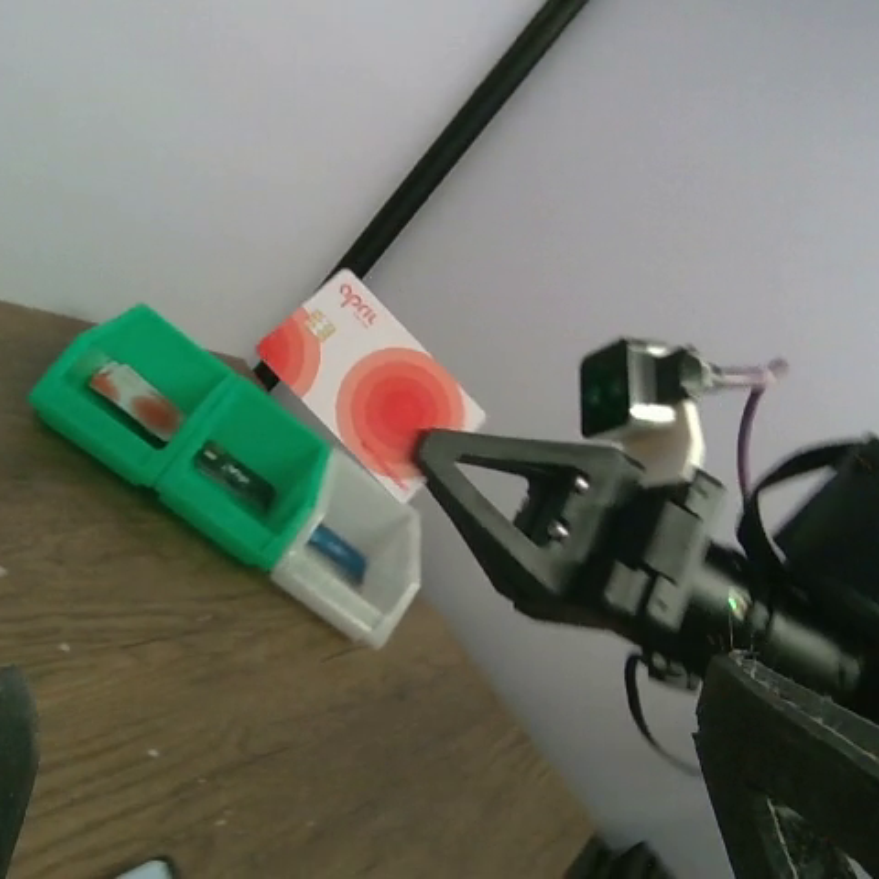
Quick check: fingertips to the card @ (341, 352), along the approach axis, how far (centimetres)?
Approx. 20.3 centimetres.
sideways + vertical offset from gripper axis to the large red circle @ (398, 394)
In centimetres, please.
Right: 1.3 centimetres / down: 3.0 centimetres.
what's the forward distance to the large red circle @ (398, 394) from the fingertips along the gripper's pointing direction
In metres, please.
Approx. 0.196 metres.
